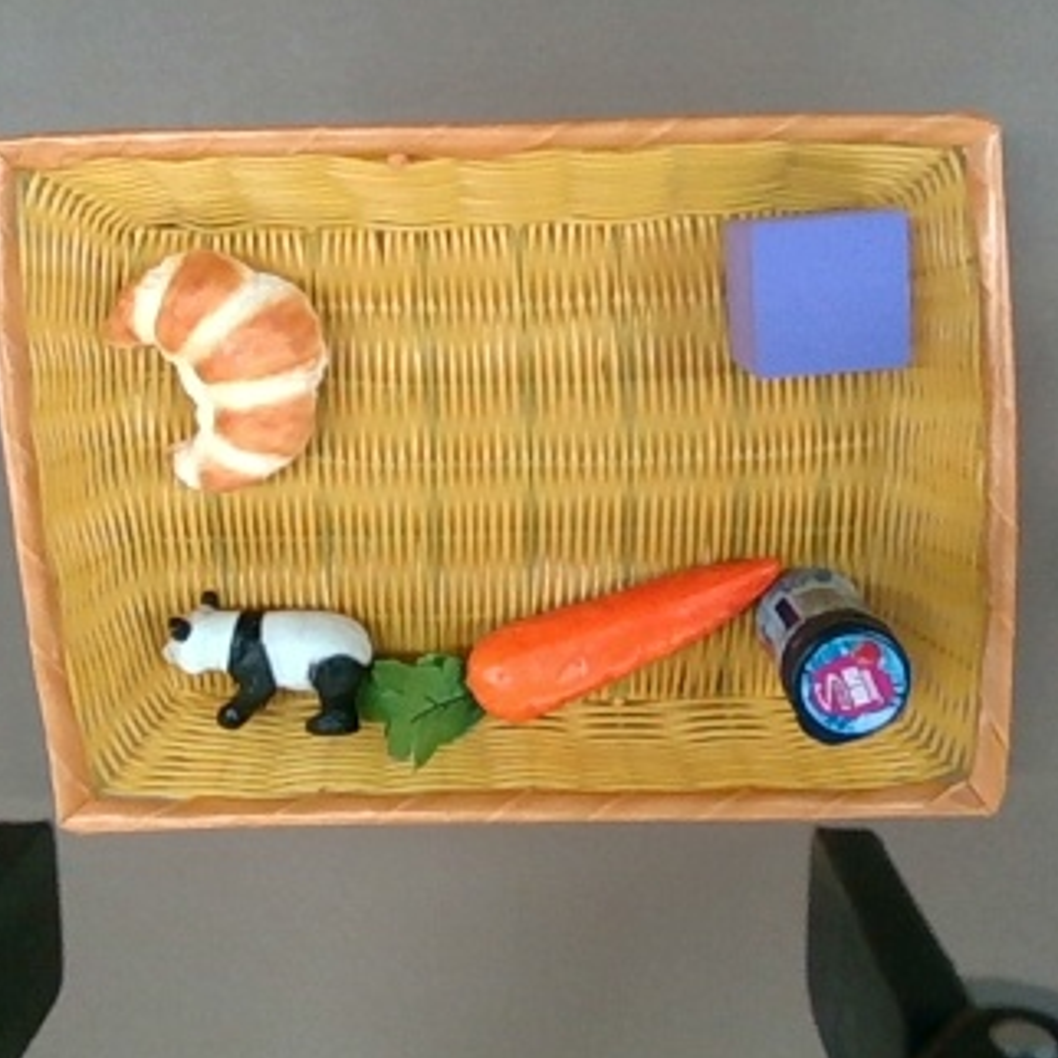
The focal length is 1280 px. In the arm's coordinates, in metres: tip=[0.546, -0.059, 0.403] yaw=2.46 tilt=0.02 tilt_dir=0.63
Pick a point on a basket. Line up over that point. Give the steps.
Basket: pixel (543, 438)
Where the gripper would land: (496, 460)
Offset right in the image ≈ 0.021 m
Offset up in the image ≈ 0.009 m
Image right, in the arm's axes = (cos(yaw), sin(yaw)) = (cos(2.46), sin(2.46)) = (-0.777, 0.630)
Image up, in the arm's axes = (-sin(yaw), cos(yaw)) = (-0.630, -0.777)
Move = offset right × image right + offset up × image up = 0.021 × (-0.777, 0.630) + 0.009 × (-0.630, -0.777) = (-0.022, 0.006) m
New position = tip + move = (0.546, -0.059) + (-0.022, 0.006) = (0.524, -0.053) m
Length of the move = √((-0.022)² + 0.006²) = 0.023 m
Lined up already (within 0.02 m)? 0.023 ≥ 0.02, so no
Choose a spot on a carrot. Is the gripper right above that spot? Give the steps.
Carrot: pixel (573, 652)
Where the gripper would land: (496, 460)
Offset right in the image ≈ 0.032 m
Offset up in the image ≈ -0.079 m
Image right, in the arm's axes = (cos(yaw), sin(yaw)) = (cos(2.46), sin(2.46)) = (-0.777, 0.630)
Image up, in the arm's axes = (-sin(yaw), cos(yaw)) = (-0.630, -0.777)
Move = offset right × image right + offset up × image up = 0.032 × (-0.777, 0.630) + (-0.079) × (-0.630, -0.777) = (0.025, 0.082) m
New position = tip + move = (0.546, -0.059) + (0.025, 0.082) = (0.571, 0.023) m
Length of the move = √(0.025² + 0.082²) = 0.086 m
Lined up (within 0.02 m)? 0.086 ≥ 0.02, so no
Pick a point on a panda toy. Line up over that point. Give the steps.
Panda toy: pixel (294, 652)
Where the gripper would land: (496, 460)
Offset right in the image ≈ -0.088 m
Offset up in the image ≈ -0.078 m
Image right, in the arm's axes = (cos(yaw), sin(yaw)) = (cos(2.46), sin(2.46)) = (-0.777, 0.630)
Image up, in the arm's axes = (-sin(yaw), cos(yaw)) = (-0.630, -0.777)
Move = offset right × image right + offset up × image up = -0.088 × (-0.777, 0.630) + (-0.078) × (-0.630, -0.777) = (0.118, 0.005) m
New position = tip + move = (0.546, -0.059) + (0.118, 0.005) = (0.664, -0.054) m
Length of the move = √(0.118² + 0.005²) = 0.118 m
Lined up already (within 0.02 m)? 0.118 ≥ 0.02, so no
